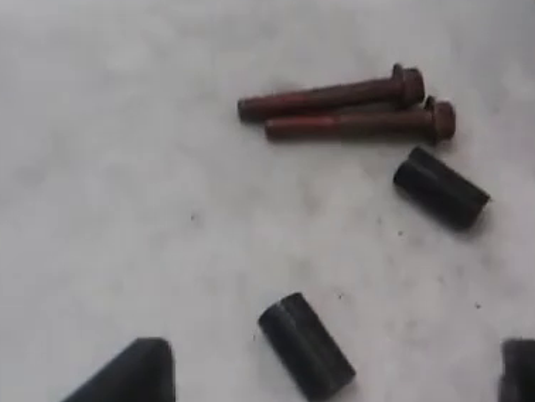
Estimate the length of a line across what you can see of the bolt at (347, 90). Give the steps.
Real span ≈ 7.2 cm
Opposite edges: (240, 100), (421, 84)
Span in pixels = √((421 - 240)² + (100 - 84)²) = 182 px
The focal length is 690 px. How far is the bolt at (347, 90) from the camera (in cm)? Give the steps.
Depth = focal length × real span / span in pixels = 690 × 7.2 / 182 = 27.3 cm
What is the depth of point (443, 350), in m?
0.245
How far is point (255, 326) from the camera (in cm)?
24.0
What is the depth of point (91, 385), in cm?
9.6
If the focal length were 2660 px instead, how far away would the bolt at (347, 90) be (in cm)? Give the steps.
Depth = focal length × real span / span in pixels = 2660 × 7.2 / 182 = 105.2 cm
